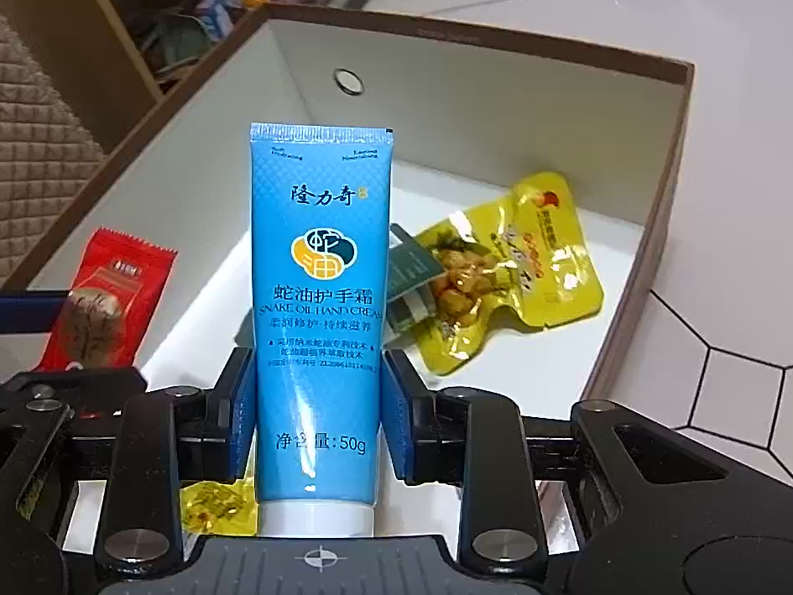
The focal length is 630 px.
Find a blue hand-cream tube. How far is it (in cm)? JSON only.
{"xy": [321, 295], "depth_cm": 11.9}
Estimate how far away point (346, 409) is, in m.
0.115
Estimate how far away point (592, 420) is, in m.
0.080
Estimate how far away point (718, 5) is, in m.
0.408
